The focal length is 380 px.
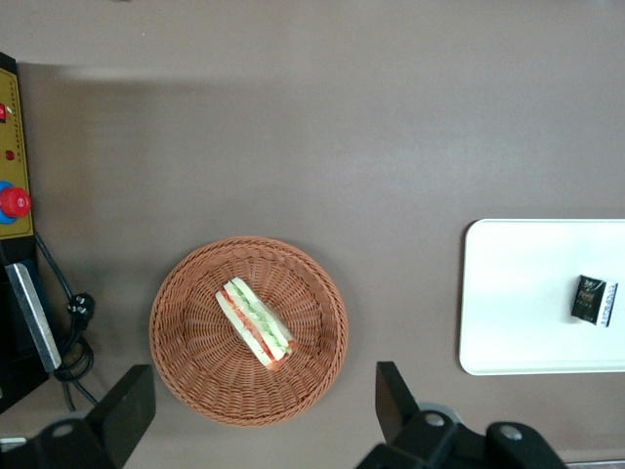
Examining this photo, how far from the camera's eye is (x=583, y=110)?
0.612 m

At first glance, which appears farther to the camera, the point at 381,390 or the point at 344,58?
the point at 344,58

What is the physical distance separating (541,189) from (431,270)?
22.6cm

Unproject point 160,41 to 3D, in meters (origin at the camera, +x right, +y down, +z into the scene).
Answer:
(-0.233, -0.298, 0.566)

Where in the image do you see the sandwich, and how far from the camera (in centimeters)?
(257, 321), 52.7 centimeters

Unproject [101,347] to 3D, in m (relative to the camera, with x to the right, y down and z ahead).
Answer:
(-0.344, 0.173, 0.604)

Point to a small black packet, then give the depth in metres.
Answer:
(595, 299), 0.610 metres

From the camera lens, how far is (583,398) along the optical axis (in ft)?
2.170

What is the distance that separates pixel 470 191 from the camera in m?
0.615

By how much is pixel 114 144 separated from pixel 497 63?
0.612m

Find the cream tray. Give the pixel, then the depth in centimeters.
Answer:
(518,303), 63.7 centimeters

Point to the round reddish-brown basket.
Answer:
(194, 371)

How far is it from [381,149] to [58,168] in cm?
50.0

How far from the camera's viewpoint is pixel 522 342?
645 millimetres

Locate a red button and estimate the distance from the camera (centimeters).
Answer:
[11, 200], 50.6 centimeters

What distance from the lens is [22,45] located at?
1.820ft

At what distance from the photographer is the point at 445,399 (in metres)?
0.650

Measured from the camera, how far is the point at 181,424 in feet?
2.057

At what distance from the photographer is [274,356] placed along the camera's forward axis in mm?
499

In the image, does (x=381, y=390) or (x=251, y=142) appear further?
(x=251, y=142)

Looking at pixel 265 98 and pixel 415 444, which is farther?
pixel 265 98

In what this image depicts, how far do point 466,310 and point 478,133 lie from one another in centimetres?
29.1
